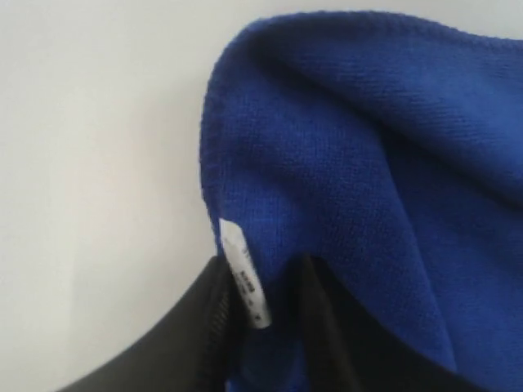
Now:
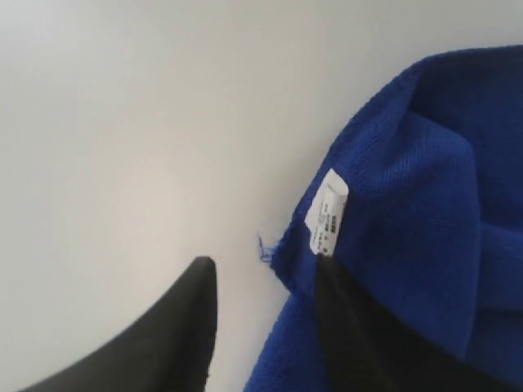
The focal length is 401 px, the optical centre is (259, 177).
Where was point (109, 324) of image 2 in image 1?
out of view
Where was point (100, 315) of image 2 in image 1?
out of view
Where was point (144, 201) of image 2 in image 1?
out of view
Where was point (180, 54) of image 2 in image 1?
out of view
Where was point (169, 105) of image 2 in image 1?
out of view
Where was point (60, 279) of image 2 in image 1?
out of view
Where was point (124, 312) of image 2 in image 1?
out of view
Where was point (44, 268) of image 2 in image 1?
out of view
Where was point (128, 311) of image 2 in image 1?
out of view
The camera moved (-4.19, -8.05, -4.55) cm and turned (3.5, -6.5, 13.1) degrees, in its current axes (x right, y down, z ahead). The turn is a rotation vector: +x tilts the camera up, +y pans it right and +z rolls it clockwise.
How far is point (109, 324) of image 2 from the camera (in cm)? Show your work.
Match in image 1: out of view, so can't triangulate
Depth by eye ≈ 18.1 cm
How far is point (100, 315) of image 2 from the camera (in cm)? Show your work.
Match in image 1: out of view, so can't triangulate
Depth by eye ≈ 18.1 cm
